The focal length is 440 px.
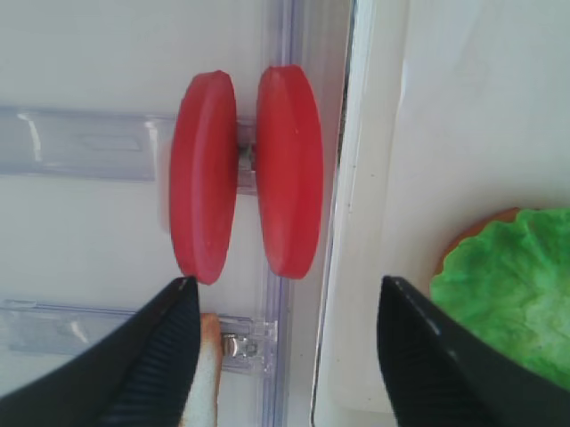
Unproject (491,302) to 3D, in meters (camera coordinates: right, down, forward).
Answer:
(0.099, 0.053, 0.213)

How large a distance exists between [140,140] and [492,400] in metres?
0.189

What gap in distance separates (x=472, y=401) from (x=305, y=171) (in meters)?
0.076

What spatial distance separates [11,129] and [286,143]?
0.514 ft

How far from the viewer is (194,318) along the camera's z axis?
113 mm

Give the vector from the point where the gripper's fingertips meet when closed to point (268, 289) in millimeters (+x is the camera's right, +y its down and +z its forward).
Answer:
(-11, 25, 120)

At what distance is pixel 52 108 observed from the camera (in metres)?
0.210

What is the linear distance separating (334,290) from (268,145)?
0.108 meters

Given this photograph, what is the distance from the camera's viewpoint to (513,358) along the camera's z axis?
8.72 inches

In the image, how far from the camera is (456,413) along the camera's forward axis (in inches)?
2.79

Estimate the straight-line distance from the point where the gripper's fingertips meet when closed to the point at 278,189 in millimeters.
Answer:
38

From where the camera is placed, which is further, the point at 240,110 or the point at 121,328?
the point at 240,110

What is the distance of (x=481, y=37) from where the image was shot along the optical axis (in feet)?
0.611

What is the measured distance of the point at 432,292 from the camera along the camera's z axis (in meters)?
0.209

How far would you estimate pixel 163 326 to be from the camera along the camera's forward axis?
0.090 metres

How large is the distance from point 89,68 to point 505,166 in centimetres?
19.8

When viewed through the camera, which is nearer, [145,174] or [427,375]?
[427,375]

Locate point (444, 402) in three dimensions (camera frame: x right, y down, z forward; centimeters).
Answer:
(2.7, 3.6, 7.6)

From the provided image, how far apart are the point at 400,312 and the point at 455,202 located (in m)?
0.131

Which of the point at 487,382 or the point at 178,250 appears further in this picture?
the point at 178,250

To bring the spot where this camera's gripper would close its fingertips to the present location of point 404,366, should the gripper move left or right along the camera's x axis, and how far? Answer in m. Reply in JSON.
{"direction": "right", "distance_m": 0.025}

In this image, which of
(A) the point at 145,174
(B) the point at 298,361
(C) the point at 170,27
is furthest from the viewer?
(B) the point at 298,361

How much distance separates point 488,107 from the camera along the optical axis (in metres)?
0.197

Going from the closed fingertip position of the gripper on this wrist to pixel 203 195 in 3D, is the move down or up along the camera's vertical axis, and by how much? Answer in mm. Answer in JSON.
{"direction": "up", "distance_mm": 28}

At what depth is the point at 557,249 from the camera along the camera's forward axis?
0.656 feet

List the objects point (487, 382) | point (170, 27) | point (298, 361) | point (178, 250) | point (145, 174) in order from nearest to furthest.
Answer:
point (487, 382), point (178, 250), point (170, 27), point (145, 174), point (298, 361)

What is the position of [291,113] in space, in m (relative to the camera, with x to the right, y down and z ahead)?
(0.002, -0.025, 0.132)
